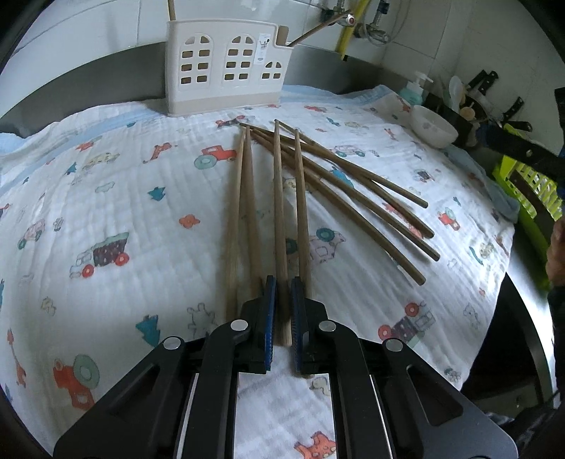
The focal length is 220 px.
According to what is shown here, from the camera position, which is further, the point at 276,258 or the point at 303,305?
the point at 276,258

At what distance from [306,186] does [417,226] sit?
0.390ft

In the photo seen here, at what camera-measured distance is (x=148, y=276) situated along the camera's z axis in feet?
0.37

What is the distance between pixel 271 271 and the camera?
134mm

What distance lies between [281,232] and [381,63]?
0.69 meters

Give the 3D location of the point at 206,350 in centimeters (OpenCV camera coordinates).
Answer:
(-2.7, 4.2, 6.3)

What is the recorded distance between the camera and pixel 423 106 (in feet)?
1.42

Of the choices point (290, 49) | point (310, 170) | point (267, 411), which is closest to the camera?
point (267, 411)

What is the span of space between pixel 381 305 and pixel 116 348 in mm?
168

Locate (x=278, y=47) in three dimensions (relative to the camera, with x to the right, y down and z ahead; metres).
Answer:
(-0.009, -0.267, 0.240)

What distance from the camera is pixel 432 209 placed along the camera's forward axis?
218 millimetres

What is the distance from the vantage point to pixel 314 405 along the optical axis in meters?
0.09

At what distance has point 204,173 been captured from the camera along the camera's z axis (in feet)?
0.59

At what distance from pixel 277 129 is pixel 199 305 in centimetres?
20.6

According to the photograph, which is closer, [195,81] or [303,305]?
[303,305]

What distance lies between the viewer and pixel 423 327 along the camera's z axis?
122 millimetres

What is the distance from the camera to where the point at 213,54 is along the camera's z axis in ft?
0.67
